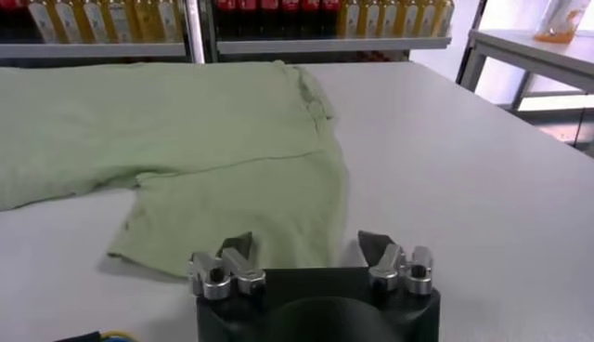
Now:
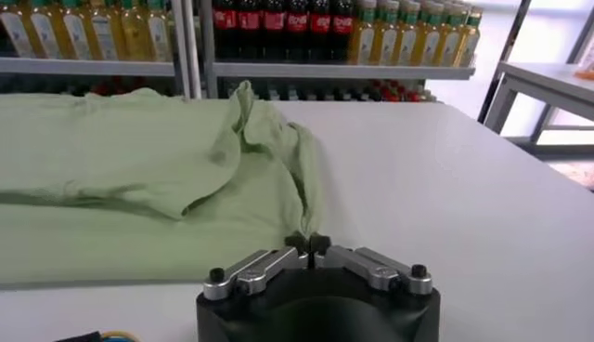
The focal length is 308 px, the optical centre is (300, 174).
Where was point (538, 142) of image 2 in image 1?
[519, 108]
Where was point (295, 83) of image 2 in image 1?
[290, 58]
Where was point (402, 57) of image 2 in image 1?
[385, 29]
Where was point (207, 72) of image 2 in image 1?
[212, 51]
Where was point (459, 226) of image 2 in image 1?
[411, 131]
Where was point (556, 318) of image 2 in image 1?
[459, 167]
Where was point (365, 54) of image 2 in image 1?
[352, 28]
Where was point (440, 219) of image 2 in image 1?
[399, 128]
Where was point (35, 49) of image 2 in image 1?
[59, 36]
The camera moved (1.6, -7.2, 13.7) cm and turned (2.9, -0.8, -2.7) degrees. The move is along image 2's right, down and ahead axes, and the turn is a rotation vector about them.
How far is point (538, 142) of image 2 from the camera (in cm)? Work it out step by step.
Same point in image 1: (519, 108)
Lens distortion: small
Corrected for the turn = (519, 108) rotated by (-2.9, 0.8, 2.7) degrees = (526, 134)
Disparity in x = 526 - 538 = -12 px
Pixels from centre = 526 - 300 = 226 px
Depth = (focal length * move right - pixels from centre * move ahead) / disparity = (308 * 1.6 - 226 * 13.7) / (-12) = (492.8 - 3096.2) / (-12) = -2603.4 / (-12) = 217.0 cm
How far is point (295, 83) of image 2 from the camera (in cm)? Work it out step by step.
Same point in image 1: (290, 58)
Lens distortion: small
Corrected for the turn = (290, 58) rotated by (-2.9, 0.8, 2.7) degrees = (299, 75)
Disparity in y = 75 - 83 = -8 px, too small to triangulate
Estimated depth: about 121.2 cm
